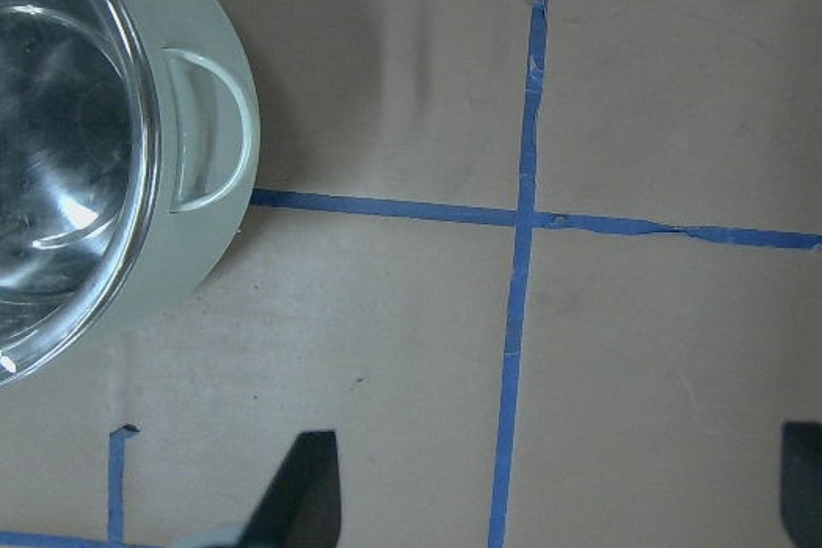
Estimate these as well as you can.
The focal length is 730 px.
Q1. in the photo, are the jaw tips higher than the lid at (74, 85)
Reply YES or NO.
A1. NO.

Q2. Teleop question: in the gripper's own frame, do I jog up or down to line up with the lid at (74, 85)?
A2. You'd move up.

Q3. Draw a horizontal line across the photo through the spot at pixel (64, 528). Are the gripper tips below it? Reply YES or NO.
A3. NO.

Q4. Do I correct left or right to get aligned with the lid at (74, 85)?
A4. Hmm, left.

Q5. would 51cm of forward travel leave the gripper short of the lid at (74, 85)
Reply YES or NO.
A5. NO

